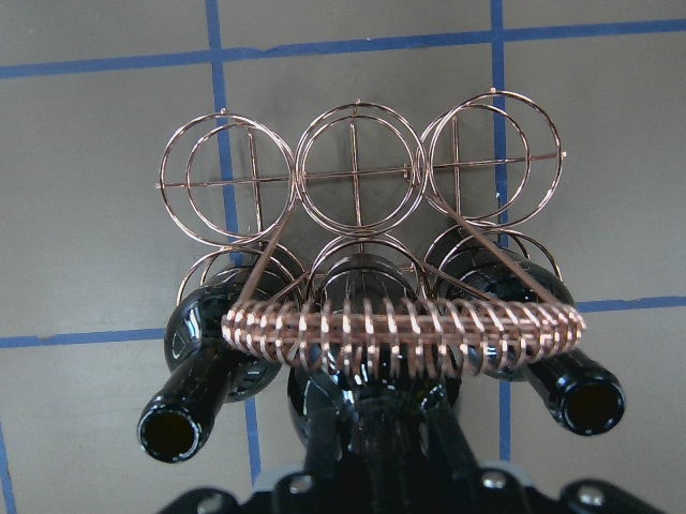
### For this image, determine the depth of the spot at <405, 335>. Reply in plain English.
The spot at <405, 335> appears at a camera distance of 12.0 cm.

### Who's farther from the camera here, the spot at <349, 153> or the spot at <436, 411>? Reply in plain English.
Of the two, the spot at <349, 153> and the spot at <436, 411>, the farther is the spot at <349, 153>.

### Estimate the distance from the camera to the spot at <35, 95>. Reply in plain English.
From the lens, the spot at <35, 95> is about 42.3 cm away.

